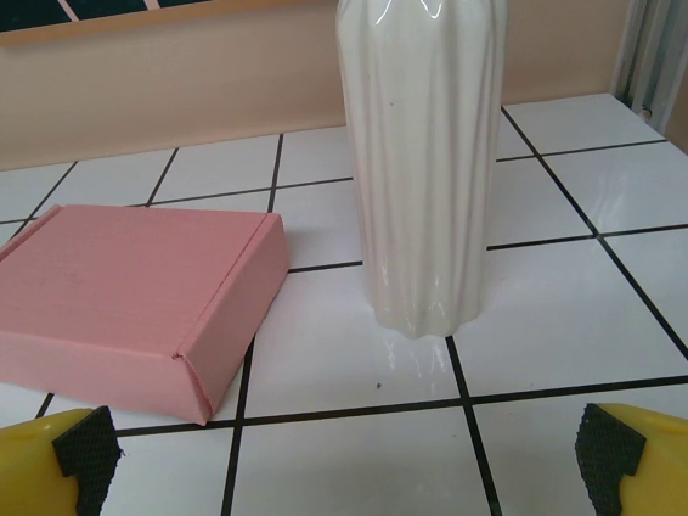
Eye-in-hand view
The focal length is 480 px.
the spot at pixel (620, 494) distance from lens:
8.2 cm.
distance from camera to the pink box at (117, 306):
21.7 cm.
the spot at pixel (263, 274) ↔ the pink box at (117, 306) distance:
7.2 cm.
which farther the spot at pixel (568, 510) or the spot at pixel (502, 138):
The spot at pixel (502, 138).
depth offset the spot at pixel (9, 226) relative to the spot at pixel (263, 274):
11.8 cm.
